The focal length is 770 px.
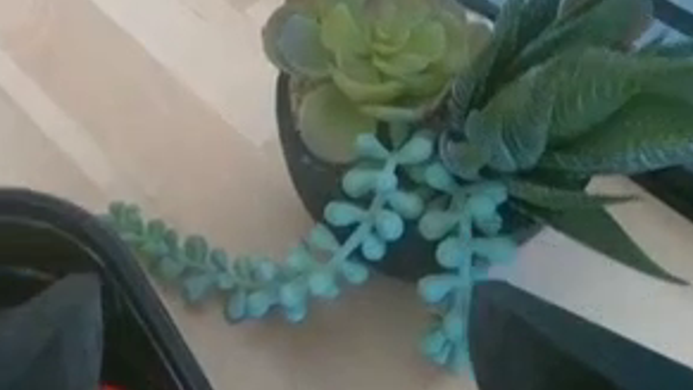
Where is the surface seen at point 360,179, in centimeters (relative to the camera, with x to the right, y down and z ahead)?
(0.3, -0.4, 22.4)

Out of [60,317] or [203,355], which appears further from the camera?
[203,355]

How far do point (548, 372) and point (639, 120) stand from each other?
0.129 metres

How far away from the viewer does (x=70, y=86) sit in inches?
12.35

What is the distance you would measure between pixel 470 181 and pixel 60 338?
15.4 cm

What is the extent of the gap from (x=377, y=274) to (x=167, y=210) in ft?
0.262

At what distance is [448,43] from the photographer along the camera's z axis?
0.792 ft

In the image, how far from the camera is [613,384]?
7.8 centimetres

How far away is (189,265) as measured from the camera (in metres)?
0.259

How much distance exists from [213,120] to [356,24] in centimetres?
9.4

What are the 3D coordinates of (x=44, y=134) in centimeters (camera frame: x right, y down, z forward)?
(-12.1, -2.5, 29.7)

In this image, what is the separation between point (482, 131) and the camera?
21.0 cm

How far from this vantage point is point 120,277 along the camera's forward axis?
0.214 m

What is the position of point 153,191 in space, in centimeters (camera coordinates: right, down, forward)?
(-7.3, -0.1, 28.8)

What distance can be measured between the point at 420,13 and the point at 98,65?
0.496 ft

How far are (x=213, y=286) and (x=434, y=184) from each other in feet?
0.282

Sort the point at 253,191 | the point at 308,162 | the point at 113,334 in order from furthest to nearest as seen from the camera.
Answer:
the point at 253,191, the point at 308,162, the point at 113,334

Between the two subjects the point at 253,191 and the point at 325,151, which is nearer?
the point at 325,151

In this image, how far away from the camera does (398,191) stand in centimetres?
22.4

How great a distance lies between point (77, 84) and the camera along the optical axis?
0.315 m

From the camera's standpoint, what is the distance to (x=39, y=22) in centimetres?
33.5

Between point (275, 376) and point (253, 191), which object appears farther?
point (253, 191)

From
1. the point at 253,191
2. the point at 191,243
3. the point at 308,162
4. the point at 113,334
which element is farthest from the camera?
the point at 253,191
